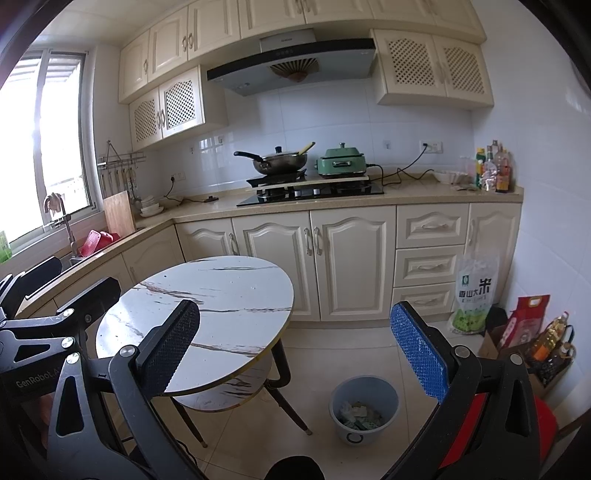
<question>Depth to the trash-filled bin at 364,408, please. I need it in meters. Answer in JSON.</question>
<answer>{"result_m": 0.690}</answer>
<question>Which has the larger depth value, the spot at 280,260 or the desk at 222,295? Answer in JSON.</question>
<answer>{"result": "spot at 280,260"}</answer>
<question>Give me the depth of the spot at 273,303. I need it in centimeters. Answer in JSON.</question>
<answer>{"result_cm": 48.8}</answer>
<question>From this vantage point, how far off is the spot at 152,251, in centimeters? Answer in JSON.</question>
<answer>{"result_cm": 104.1}</answer>
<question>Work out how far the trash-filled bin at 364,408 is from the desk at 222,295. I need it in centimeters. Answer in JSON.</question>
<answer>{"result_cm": 73.1}</answer>
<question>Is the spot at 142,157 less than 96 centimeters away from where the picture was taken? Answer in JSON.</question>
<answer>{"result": false}</answer>
